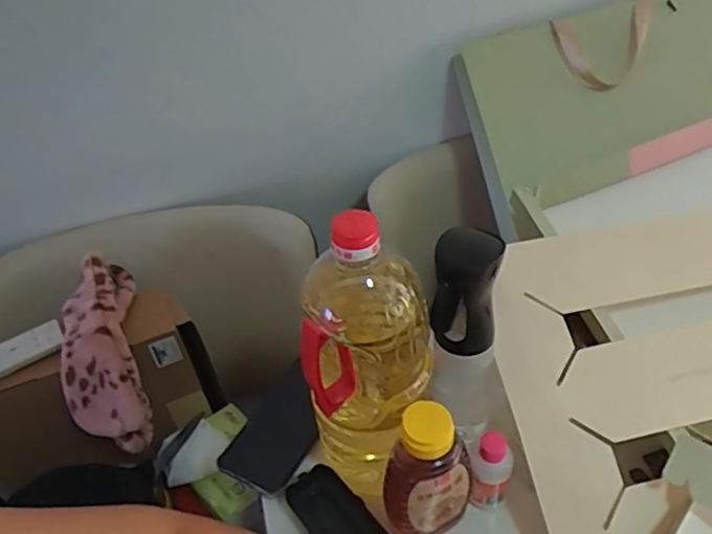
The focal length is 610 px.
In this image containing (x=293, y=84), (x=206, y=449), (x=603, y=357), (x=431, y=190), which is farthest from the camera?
(x=431, y=190)

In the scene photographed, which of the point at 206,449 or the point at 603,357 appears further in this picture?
the point at 206,449

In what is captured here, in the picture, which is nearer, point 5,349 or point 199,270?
point 5,349

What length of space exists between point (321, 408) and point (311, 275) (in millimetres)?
119

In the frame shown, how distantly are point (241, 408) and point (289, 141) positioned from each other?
0.36 metres

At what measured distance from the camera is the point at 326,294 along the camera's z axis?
0.52 metres

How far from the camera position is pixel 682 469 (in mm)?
490

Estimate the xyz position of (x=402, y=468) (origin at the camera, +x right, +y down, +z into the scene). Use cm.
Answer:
(3.8, 16.4, 49.2)

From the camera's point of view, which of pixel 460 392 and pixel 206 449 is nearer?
pixel 460 392

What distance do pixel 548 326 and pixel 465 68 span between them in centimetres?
36.8

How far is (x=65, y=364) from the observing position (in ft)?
2.19

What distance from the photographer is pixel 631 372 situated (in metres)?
0.54

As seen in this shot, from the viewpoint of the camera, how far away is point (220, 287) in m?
0.84

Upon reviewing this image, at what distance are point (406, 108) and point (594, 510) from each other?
0.54 meters

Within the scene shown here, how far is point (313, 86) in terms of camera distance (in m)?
0.69

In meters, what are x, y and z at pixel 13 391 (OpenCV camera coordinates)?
(-0.373, 0.135, 0.659)

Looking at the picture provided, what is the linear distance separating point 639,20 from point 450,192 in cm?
32.2

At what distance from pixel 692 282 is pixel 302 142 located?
482 millimetres

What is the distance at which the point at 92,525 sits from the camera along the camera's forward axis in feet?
1.20

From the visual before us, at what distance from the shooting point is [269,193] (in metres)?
0.87

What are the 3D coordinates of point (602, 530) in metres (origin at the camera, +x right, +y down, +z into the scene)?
(0.201, 0.215, 0.495)

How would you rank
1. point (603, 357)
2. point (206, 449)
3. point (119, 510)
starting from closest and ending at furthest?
1. point (119, 510)
2. point (603, 357)
3. point (206, 449)

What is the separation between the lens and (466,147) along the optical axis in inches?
33.75
